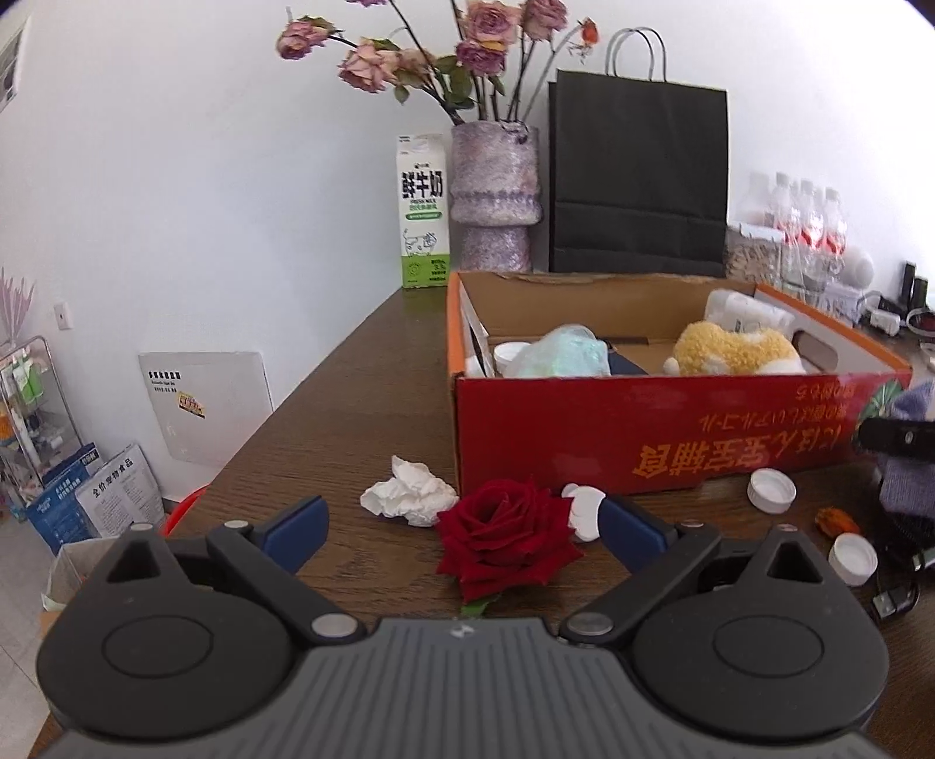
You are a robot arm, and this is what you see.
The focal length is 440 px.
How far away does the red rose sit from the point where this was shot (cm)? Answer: 15.5
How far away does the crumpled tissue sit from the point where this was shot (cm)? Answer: 19.9
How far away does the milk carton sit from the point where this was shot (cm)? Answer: 58.8
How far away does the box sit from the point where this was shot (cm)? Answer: 19.1
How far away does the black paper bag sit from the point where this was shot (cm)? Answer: 51.6
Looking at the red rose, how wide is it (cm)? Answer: 5.3
